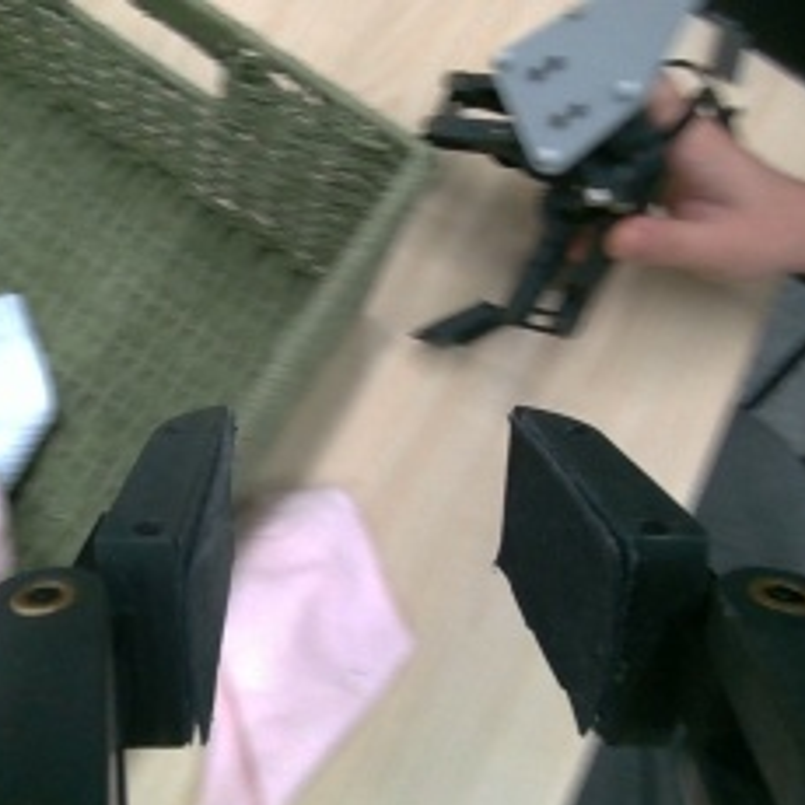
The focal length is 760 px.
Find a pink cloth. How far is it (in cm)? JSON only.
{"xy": [316, 649], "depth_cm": 32.8}
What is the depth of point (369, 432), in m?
0.360
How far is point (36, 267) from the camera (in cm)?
34.8
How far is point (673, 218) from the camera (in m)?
0.338
